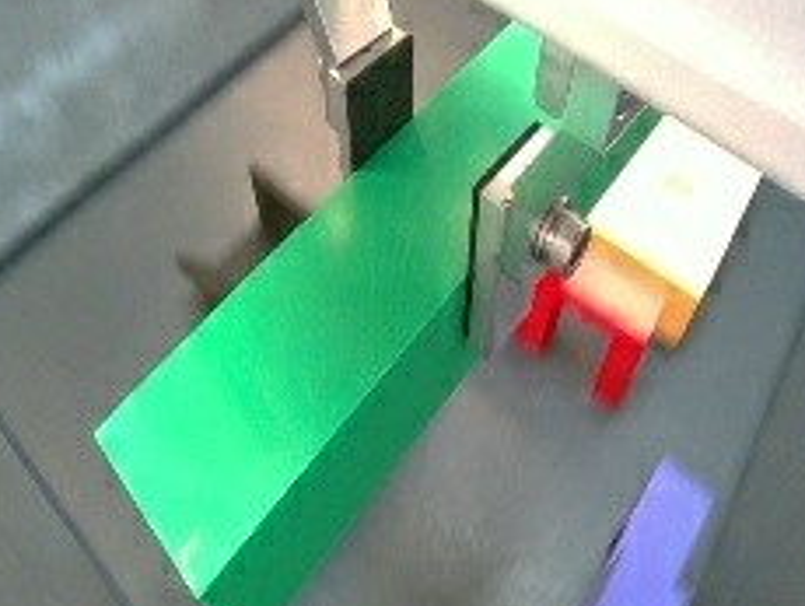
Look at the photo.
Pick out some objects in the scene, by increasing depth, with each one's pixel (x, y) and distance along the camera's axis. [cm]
red block: [600, 292]; 35.4 cm
yellow block: [673, 211]; 40.1 cm

